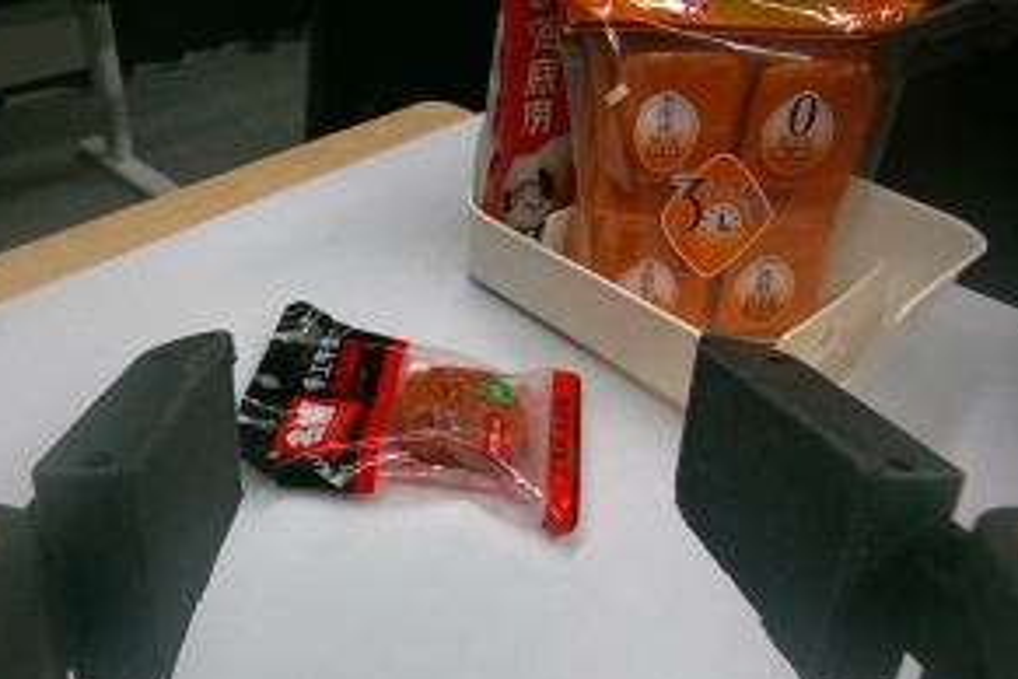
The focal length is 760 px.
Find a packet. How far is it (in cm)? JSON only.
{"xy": [372, 407], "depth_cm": 35.0}
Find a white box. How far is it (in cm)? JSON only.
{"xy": [904, 250], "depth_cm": 39.5}
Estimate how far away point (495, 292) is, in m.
0.455
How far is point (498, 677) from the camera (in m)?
0.275
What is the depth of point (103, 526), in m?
0.073
